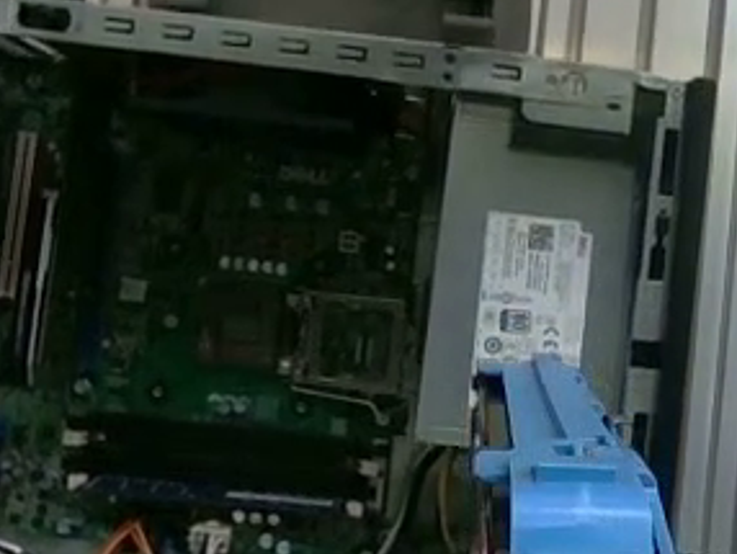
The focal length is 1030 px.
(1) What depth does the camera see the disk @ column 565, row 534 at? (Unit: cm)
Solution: 12.4 cm
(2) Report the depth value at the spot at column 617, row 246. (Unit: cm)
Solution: 40.1 cm
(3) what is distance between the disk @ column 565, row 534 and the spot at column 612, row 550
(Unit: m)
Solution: 0.006 m
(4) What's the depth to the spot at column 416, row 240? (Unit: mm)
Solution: 543 mm
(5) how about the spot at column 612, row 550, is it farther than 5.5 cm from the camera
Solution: Yes
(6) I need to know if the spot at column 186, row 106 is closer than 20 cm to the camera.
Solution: No
